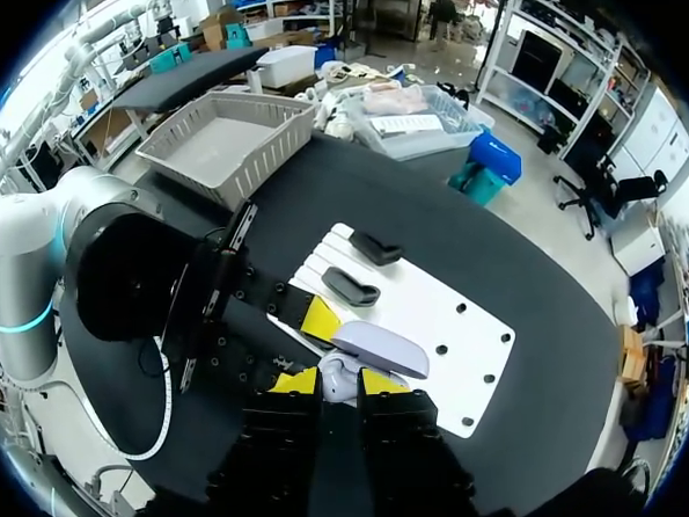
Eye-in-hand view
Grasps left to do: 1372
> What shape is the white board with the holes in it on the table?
Roughly rectangular
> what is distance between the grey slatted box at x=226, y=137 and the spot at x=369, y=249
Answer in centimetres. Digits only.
43.1
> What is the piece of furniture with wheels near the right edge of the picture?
A black office chair
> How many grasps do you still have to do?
I still have 1372 grasps left to do.
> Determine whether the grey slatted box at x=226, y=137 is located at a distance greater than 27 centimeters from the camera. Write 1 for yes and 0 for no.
1
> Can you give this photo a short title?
Robot grippers at a lab workbench
